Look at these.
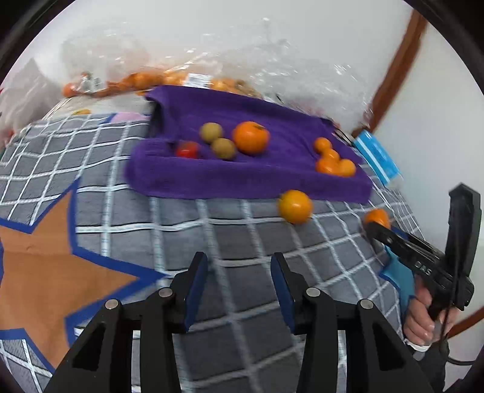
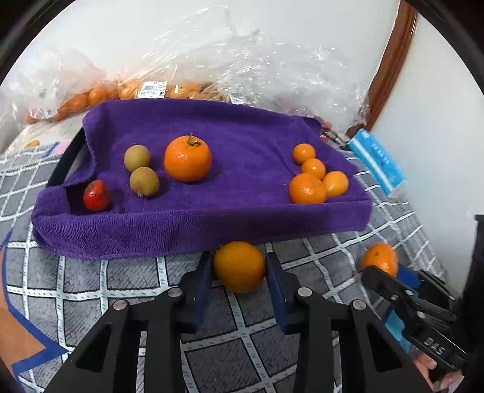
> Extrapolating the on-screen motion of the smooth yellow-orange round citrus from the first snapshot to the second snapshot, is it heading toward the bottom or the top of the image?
the bottom
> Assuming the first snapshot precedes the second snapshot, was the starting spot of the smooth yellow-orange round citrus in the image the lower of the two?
no
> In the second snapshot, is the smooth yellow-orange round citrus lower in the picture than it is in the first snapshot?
yes
